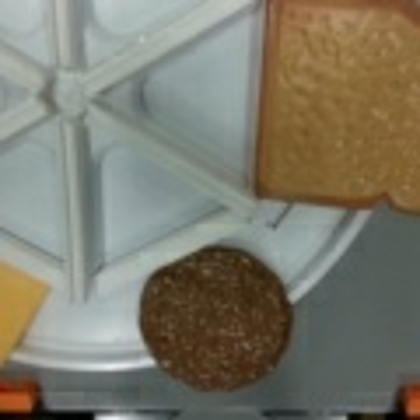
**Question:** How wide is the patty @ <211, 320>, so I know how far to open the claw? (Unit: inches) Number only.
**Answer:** 2.7

